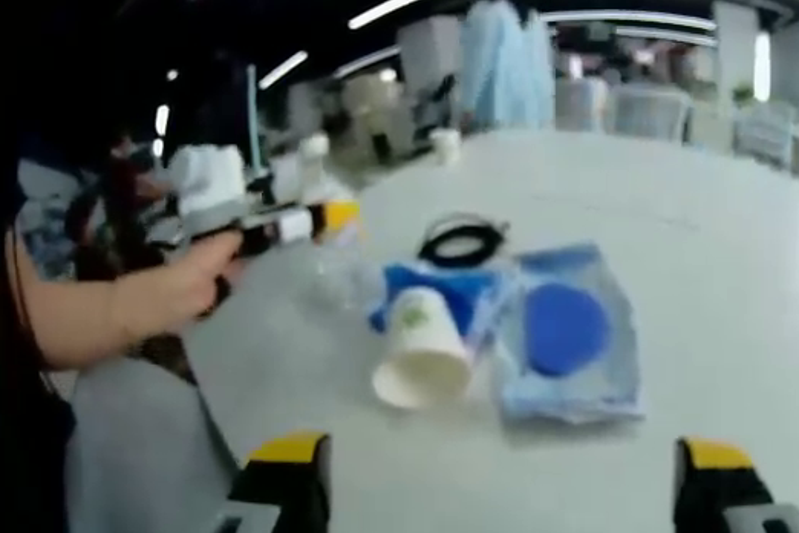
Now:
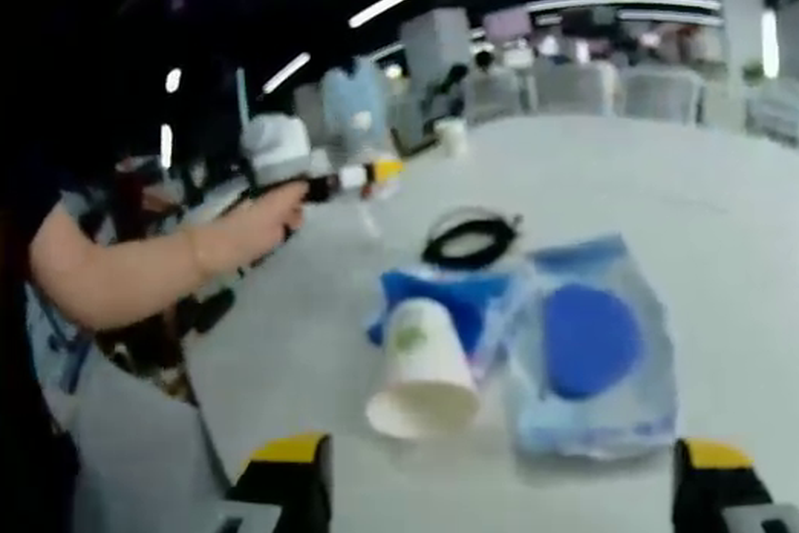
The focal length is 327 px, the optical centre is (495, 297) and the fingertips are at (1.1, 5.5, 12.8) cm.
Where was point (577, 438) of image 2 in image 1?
[553, 406]
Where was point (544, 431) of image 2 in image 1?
[525, 401]
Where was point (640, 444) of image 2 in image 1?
[605, 411]
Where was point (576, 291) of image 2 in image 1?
[554, 290]
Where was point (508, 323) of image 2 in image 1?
[495, 314]
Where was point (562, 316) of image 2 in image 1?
[542, 310]
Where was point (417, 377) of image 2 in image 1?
[420, 346]
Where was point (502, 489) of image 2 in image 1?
[489, 449]
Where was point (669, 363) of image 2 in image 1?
[633, 349]
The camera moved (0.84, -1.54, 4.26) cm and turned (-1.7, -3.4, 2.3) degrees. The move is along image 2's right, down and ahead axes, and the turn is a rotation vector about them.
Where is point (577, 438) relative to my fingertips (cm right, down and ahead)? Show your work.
Match in image 1: (553, 406)
Lens distortion: too large to triangulate
Depth: about 17.6 cm
Right of the camera: about 4.9 cm
Down from the camera: about 8.4 cm
From the fingertips = (right, down, depth) - fingertips = (4.9, 8.4, 17.6) - (1.1, 5.5, 12.8) = (3.8, 2.9, 4.8) cm
Is that point where the fingertips would close? no
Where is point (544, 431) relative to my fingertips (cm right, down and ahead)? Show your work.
Match in image 1: (525, 401)
Lens distortion: too large to triangulate
Depth: about 19.0 cm
Right of the camera: about 3.1 cm
Down from the camera: about 8.4 cm
From the fingertips = (right, down, depth) - fingertips = (3.1, 8.4, 19.0) - (1.1, 5.5, 12.8) = (2.0, 2.9, 6.2) cm
Is that point where the fingertips would close? no
